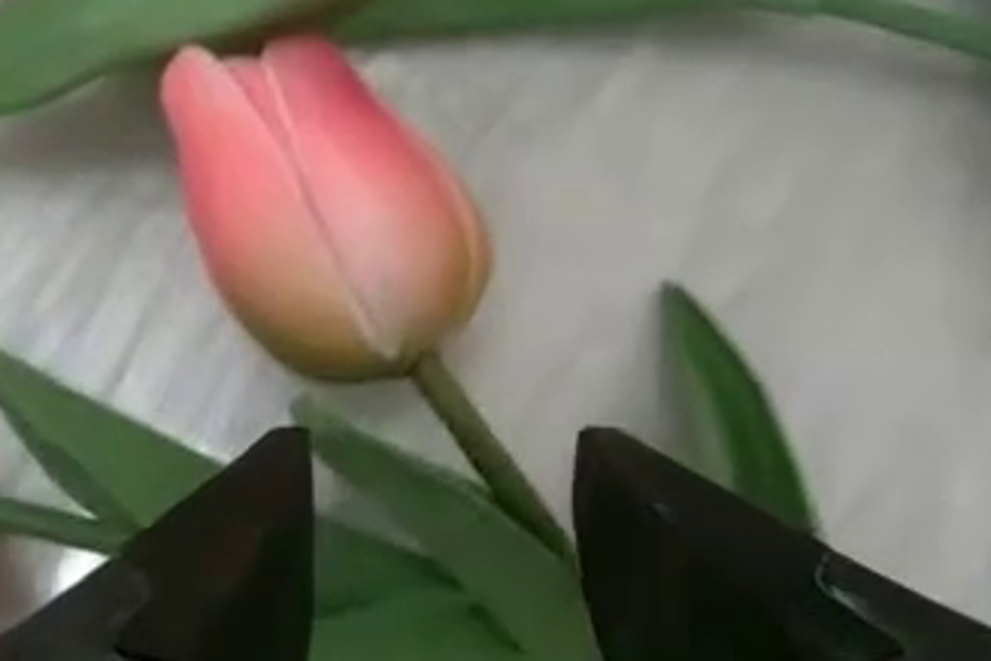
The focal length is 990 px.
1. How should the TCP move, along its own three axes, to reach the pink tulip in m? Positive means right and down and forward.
(-0.014, -0.028, +0.013)
